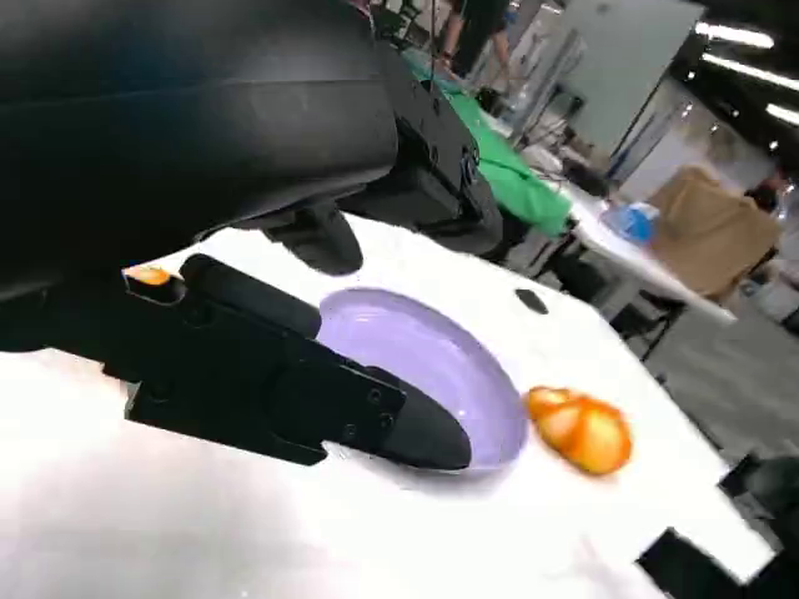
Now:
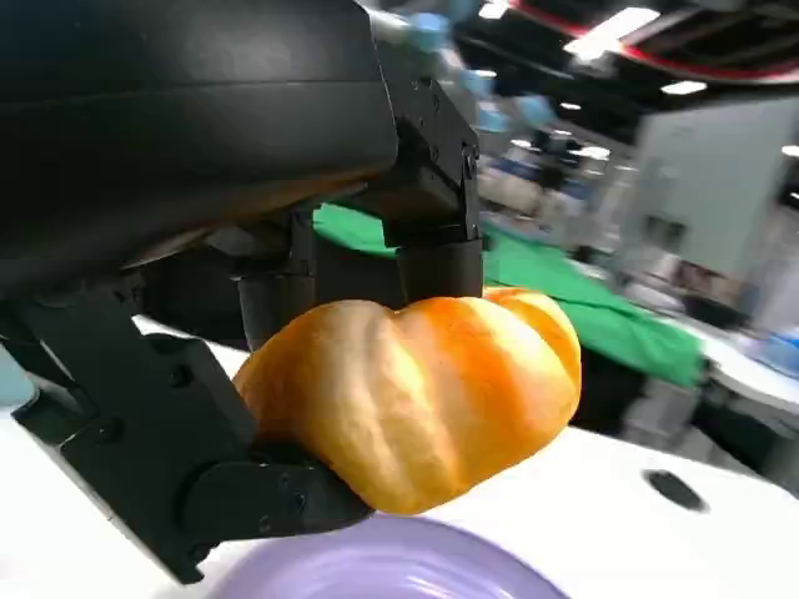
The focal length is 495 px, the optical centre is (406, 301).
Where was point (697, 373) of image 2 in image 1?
[562, 228]
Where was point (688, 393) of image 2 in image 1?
[553, 242]
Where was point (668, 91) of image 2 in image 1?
out of view
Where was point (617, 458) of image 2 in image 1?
[500, 279]
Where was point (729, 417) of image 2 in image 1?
[576, 264]
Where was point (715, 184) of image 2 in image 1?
[617, 69]
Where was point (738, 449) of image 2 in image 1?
[575, 288]
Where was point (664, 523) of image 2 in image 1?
[522, 318]
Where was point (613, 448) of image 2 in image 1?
[498, 273]
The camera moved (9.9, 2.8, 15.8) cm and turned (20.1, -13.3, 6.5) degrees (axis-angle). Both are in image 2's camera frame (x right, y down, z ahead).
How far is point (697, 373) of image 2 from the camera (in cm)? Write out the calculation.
Same point in image 1: (562, 228)
Lens distortion: small
Without the rotation = (562, 228) rotated by (-20.1, 13.3, -6.5) degrees = (702, 379)
Parallax in y = 379 - 373 = 6 px, too small to triangulate
Depth ≈ 71.3 cm
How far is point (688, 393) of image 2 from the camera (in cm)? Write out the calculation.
Same point in image 1: (553, 242)
Lens distortion: small
Without the rotation = (553, 242) rotated by (-20.1, 13.3, -6.5) degrees = (696, 396)
Parallax in x = 696 - 688 = 8 px, too small to triangulate
Depth ≈ 72.6 cm
